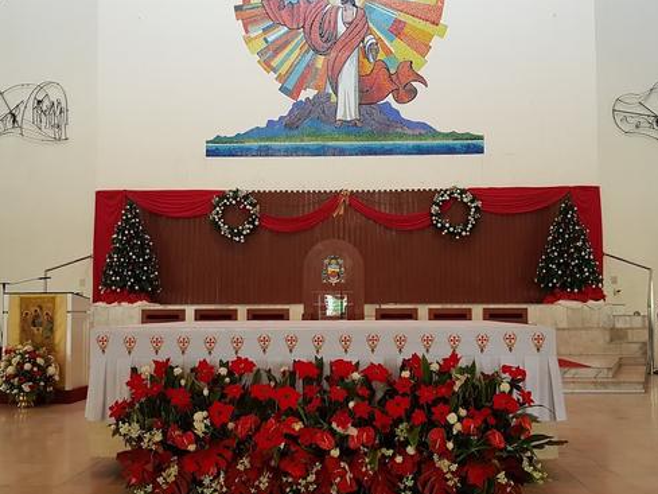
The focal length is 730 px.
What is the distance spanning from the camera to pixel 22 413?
323 inches

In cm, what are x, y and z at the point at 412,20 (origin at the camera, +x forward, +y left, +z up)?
(1345, -155, 418)

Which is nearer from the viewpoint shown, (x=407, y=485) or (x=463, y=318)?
(x=407, y=485)

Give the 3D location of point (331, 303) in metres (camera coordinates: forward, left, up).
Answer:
(7.58, -0.03, -0.59)

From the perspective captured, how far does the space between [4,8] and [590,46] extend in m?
10.9

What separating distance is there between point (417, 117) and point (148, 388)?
985 cm

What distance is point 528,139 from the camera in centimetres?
1315

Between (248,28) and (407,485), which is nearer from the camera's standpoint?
(407,485)

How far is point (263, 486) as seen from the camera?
4292mm

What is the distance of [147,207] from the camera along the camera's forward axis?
43.6ft

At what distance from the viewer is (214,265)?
1332 centimetres

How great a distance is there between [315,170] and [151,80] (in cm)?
350

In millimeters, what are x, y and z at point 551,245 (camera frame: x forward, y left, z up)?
(12444, -3829, 23)

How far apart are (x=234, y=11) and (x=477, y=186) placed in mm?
5555

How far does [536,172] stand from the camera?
42.9 ft

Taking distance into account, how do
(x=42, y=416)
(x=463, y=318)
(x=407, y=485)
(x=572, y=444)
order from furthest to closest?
(x=463, y=318), (x=42, y=416), (x=572, y=444), (x=407, y=485)

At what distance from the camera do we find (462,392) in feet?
14.6

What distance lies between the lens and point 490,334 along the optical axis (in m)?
4.89

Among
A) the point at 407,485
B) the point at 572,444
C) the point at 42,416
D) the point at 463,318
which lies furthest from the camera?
the point at 463,318

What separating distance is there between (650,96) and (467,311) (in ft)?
17.3

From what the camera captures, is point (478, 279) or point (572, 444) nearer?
point (572, 444)

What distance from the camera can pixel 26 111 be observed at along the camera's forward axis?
45.3 ft

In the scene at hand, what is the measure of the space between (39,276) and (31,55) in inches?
164
